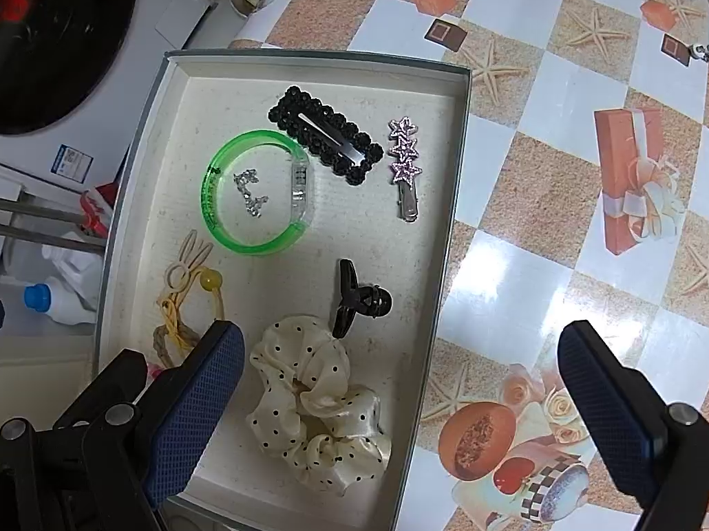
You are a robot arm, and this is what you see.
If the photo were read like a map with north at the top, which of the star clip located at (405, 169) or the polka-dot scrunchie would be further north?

The star clip

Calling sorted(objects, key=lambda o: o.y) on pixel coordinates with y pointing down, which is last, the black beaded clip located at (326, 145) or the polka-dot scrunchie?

The polka-dot scrunchie

